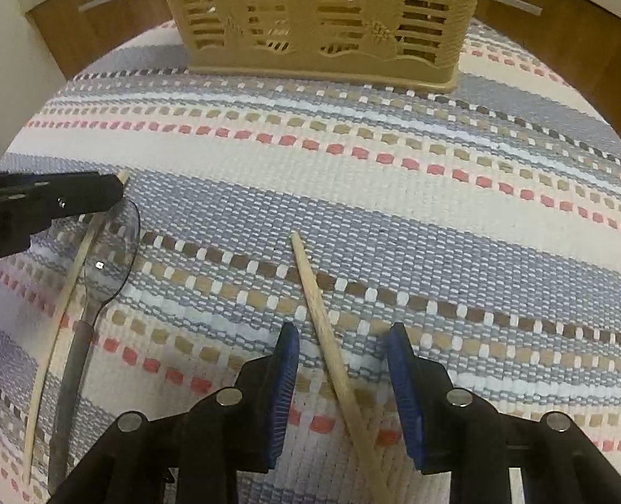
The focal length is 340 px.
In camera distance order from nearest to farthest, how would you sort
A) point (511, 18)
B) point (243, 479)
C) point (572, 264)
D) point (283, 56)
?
point (243, 479) → point (572, 264) → point (283, 56) → point (511, 18)

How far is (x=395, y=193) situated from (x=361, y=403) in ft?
0.311

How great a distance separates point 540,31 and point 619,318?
1.106 ft

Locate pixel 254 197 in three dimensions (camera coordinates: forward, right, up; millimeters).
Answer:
(157, -27, 26)

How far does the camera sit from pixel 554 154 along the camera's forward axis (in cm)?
15.5

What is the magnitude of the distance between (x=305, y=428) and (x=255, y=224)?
9.0 cm

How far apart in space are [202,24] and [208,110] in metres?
0.058

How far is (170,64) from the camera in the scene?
0.698ft

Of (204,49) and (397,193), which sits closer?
(397,193)

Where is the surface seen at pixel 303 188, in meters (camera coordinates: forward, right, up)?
(0.157, -0.003, 0.030)

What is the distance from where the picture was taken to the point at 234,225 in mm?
153

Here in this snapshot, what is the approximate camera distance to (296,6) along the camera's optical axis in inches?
5.63

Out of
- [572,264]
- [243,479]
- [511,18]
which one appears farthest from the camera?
[511,18]

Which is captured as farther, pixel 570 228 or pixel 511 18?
pixel 511 18

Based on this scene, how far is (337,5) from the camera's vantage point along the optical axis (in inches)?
5.44

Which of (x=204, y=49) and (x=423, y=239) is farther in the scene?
(x=204, y=49)

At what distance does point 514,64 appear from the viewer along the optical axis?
0.188m

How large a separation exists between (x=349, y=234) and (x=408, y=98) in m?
0.097

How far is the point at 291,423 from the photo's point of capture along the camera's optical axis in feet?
0.386

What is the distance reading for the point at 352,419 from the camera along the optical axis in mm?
115

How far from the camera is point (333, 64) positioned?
0.176 meters

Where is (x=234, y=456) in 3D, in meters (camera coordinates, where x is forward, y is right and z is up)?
(0.066, -0.019, -0.047)

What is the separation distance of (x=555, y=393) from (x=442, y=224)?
9.6cm
